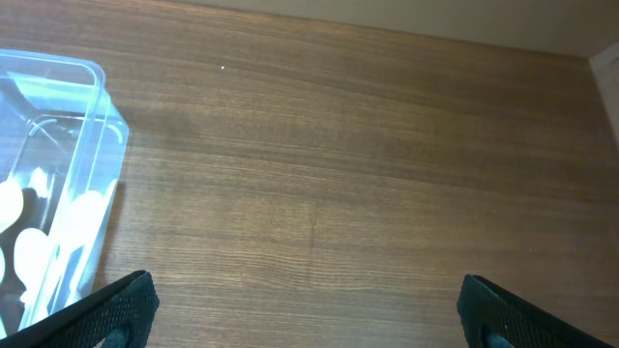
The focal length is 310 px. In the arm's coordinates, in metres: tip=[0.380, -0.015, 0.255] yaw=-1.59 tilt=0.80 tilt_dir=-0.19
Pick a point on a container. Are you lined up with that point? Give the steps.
Container: at (63, 126)
Where the gripper would land, going straight down: (262, 289)
Offset right in the image: about -0.242 m
Offset up in the image: about 0.175 m
Image right, in the arm's axes = (cos(yaw), sin(yaw)) = (cos(-1.59), sin(-1.59)) = (-0.019, -1.000)
Image up, in the arm's axes = (-sin(yaw), cos(yaw)) = (1.000, -0.019)
Move = offset right * image right + offset up * image up = -0.242 * (-0.019, -1.000) + 0.175 * (1.000, -0.019) = (0.180, 0.239) m
Target = tip + move = (0.380, -0.015) + (0.180, 0.239) = (0.560, 0.224) m
Length of the move = sqrt(0.180^2 + 0.239^2) = 0.299 m
Lined up (within 0.02 m)? 0.299 >= 0.02, so no
